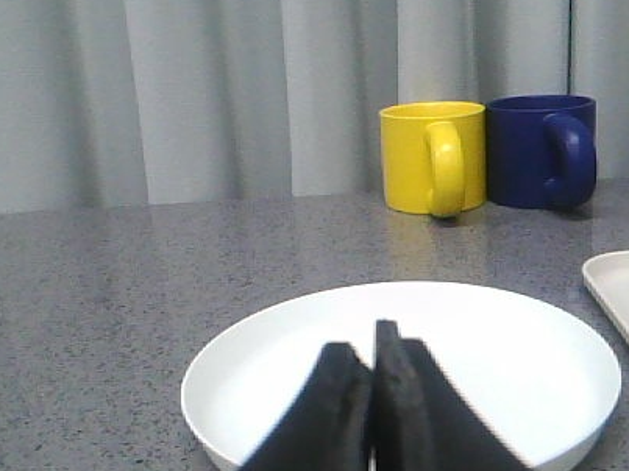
> How long would a straight line from point (194, 95) to the white plate at (495, 345) be?
a: 17.2 in b: 11.4 in
a
> Compute the depth of the white plate at (495, 345) in camera coordinates.
a: 41.7 in b: 14.9 in c: 24.9 in
b
> How far into the scene is point (381, 8), counting from the camera?
a: 14.4 in b: 27.2 in
b
> Need the closer of point (194, 95) and point (431, 386) to the camera.
a: point (194, 95) b: point (431, 386)
b
> Work out whether point (127, 470) or point (444, 148) is the more distant one.
a: point (444, 148) b: point (127, 470)
a
